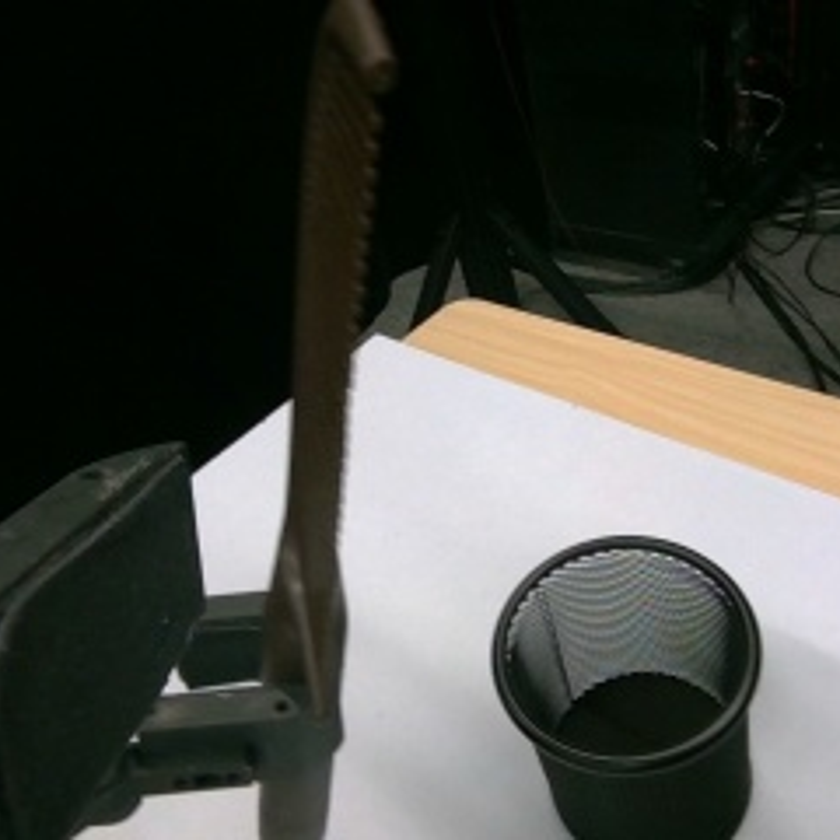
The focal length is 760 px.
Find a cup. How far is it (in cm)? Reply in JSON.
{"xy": [628, 656], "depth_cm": 33.2}
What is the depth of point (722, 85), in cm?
166.6
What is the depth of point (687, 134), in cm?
153.5
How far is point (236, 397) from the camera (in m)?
1.324
